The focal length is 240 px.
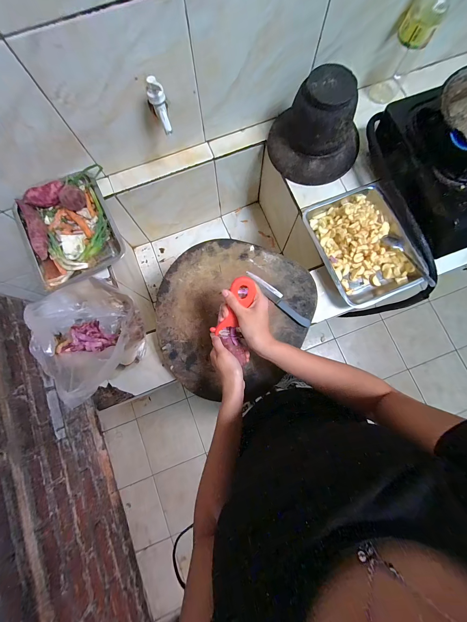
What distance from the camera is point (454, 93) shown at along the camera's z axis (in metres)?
0.493

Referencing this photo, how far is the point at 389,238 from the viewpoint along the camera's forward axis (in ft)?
1.914

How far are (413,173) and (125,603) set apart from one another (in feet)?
5.983

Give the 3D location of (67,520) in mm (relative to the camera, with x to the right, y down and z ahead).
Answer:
(-626, 791, 893)

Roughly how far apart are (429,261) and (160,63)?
72.7 centimetres

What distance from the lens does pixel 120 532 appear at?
111.5 cm

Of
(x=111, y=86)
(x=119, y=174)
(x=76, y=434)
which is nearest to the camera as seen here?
(x=111, y=86)

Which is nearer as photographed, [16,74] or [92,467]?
[16,74]

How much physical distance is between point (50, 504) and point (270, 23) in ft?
5.028

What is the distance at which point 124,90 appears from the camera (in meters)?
0.497

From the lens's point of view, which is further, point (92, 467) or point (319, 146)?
point (92, 467)

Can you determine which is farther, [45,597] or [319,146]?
[45,597]

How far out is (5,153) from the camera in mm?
525

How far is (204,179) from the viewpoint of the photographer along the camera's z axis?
72.6cm

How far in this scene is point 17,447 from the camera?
82.8 centimetres

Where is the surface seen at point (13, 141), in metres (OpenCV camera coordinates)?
(-0.475, -0.365, 0.511)

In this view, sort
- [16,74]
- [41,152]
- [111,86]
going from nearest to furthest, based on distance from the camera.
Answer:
[16,74] → [111,86] → [41,152]

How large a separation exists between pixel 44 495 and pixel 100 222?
978 millimetres

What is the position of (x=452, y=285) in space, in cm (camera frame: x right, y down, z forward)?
(120.8, -14.0, 130.6)

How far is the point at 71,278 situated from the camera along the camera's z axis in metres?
0.595

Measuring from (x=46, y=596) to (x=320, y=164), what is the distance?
4.944 ft

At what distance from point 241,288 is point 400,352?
4.357 ft

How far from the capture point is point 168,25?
0.430m
